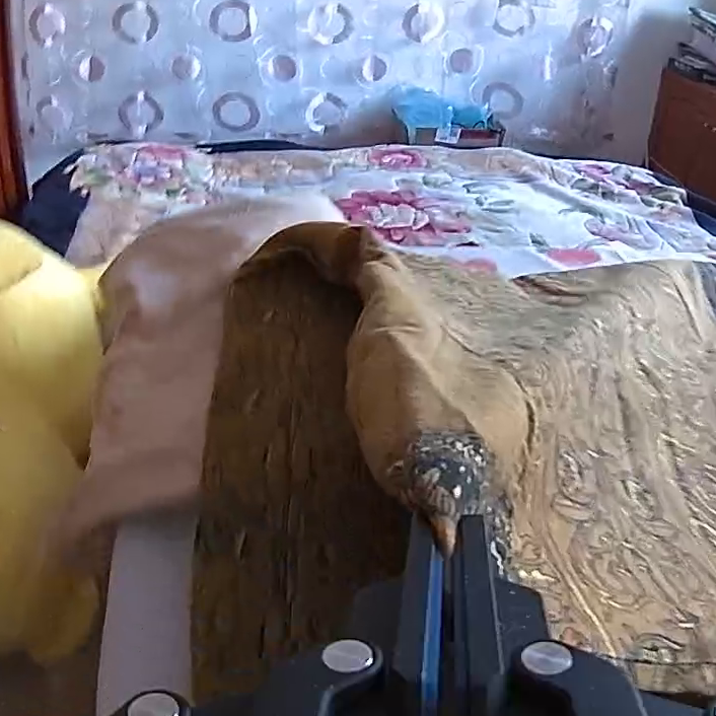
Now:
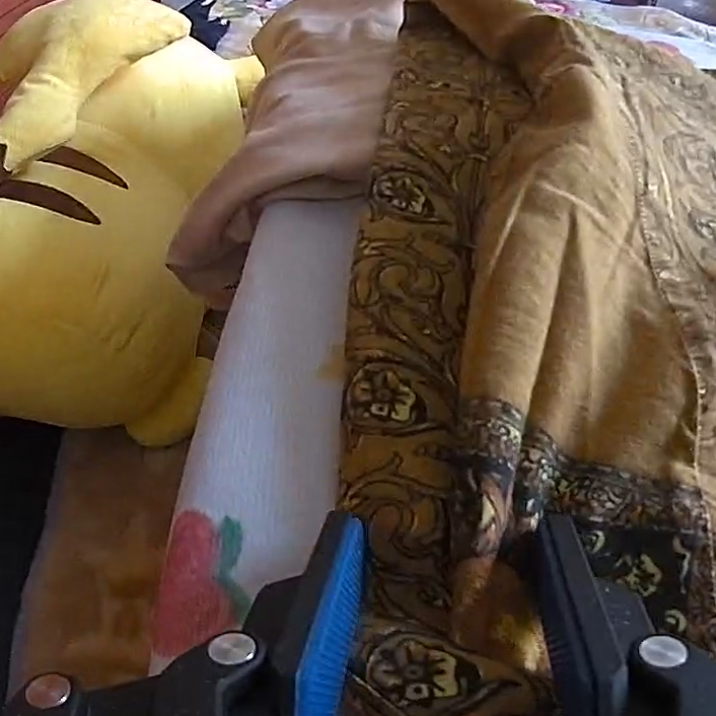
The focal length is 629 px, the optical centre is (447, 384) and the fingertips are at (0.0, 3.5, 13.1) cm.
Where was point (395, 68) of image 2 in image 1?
[225, 350]
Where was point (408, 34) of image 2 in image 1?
[239, 297]
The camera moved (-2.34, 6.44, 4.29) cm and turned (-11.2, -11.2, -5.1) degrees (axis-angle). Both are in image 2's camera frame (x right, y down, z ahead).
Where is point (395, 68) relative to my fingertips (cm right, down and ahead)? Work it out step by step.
In image 1: (225, 350)
Lens distortion: too large to triangulate
Estimated depth ≈ 22.4 cm
Right of the camera ≈ -2.1 cm
Down from the camera ≈ -12.4 cm
Offset = (right, down, depth) − fingertips = (-2.1, -12.4, 22.4) − (0.0, 3.5, 13.1) = (-2.1, -15.9, 9.3) cm
Between the fingers? no
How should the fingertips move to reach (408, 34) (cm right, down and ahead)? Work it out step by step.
In image 1: (239, 297)
Lens distortion: too large to triangulate
Estimated depth ≈ 24.4 cm
Right of the camera ≈ -1.7 cm
Down from the camera ≈ -15.3 cm
Offset = (right, down, depth) − fingertips = (-1.7, -15.3, 24.4) − (0.0, 3.5, 13.1) = (-1.7, -18.8, 11.3) cm
Between the fingers? no
